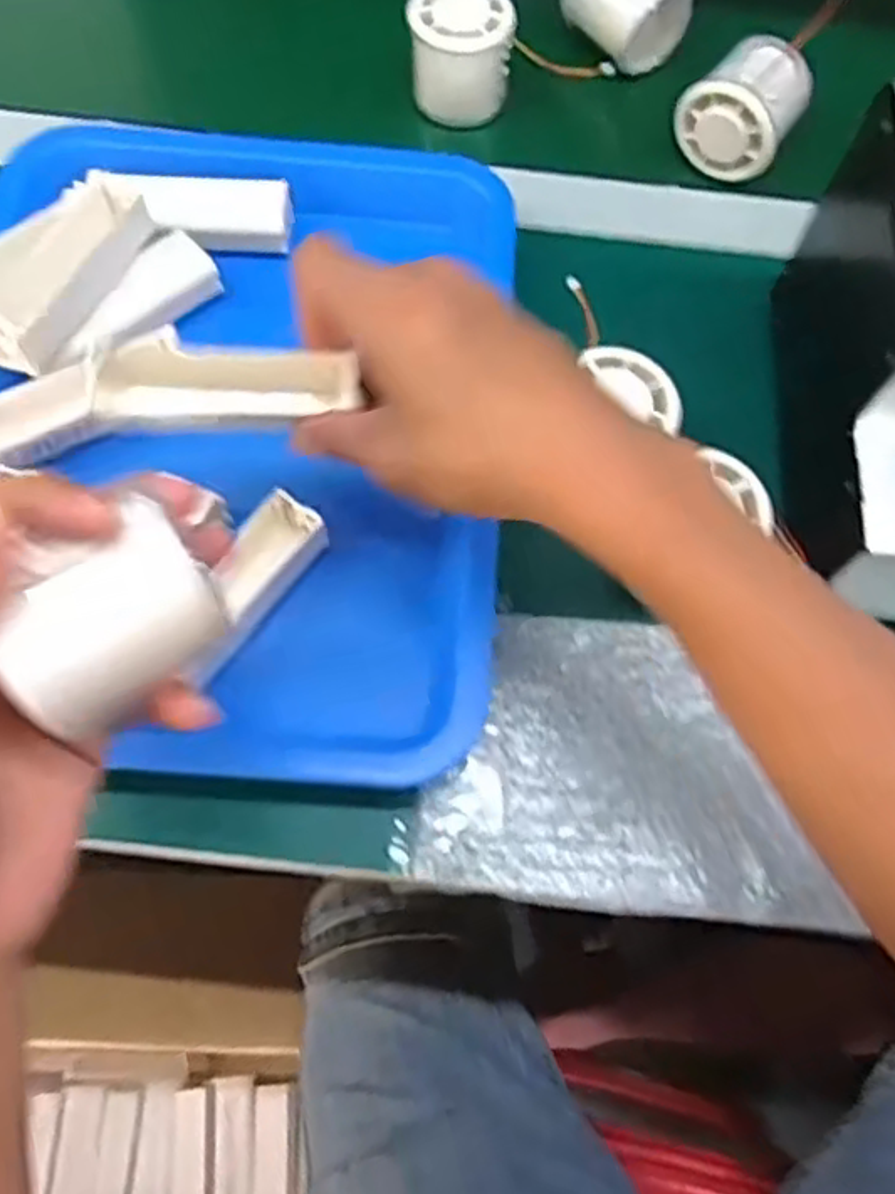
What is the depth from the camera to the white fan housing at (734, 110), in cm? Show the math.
Edge pixels: (784, 40), (697, 172)
Physical size parallel to the image plane ≈ 8.9 cm
Size in the image = √((784 − 697)² + (172 − 40)²) = 158 px
Focal length ≈ 950 px
Distance from the camera = focal length × physical size / size in the image = 950 × 8.9 / 158 = 53.5 cm
